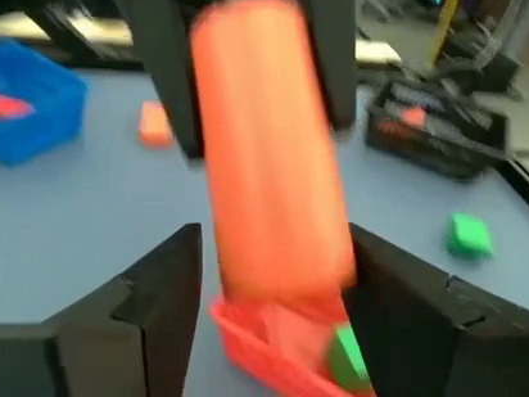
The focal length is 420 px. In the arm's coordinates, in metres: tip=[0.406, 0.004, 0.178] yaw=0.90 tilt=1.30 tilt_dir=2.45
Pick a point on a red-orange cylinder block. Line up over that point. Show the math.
Red-orange cylinder block: pixel (272, 174)
Where the gripper would land: (267, 238)
Offset right in the picture ≈ -0.004 m
Offset up in the picture ≈ -0.008 m, ignoring height (the point only appears above the landing spot because of the viewpoint)
Picture right, in the arm's axes = (cos(yaw), sin(yaw)) = (cos(0.90), sin(0.90)) = (0.622, 0.783)
Picture up, in the arm's axes = (-sin(yaw), cos(yaw)) = (-0.783, 0.622)
Move = offset right × picture right + offset up × picture up = -0.004 × (0.622, 0.783) + (-0.008) × (-0.783, 0.622) = (0.004, -0.008) m
Target = tip + move = (0.406, 0.004) + (0.004, -0.008) = (0.410, -0.004) m
Length of the move = √(0.004² + (-0.008)²) = 0.009 m
Already lined up (within 0.02 m)? 0.009 < 0.02, so yes
